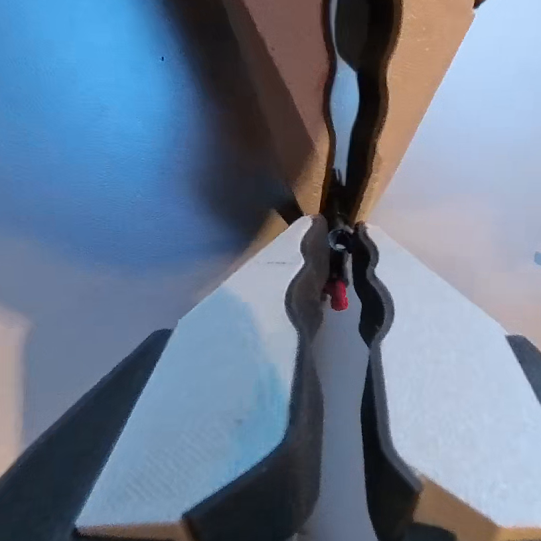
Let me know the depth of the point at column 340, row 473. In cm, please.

14.5 cm.

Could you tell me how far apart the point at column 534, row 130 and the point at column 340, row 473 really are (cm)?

14.5 cm.

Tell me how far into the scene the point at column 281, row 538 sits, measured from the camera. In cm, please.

7.3 cm.

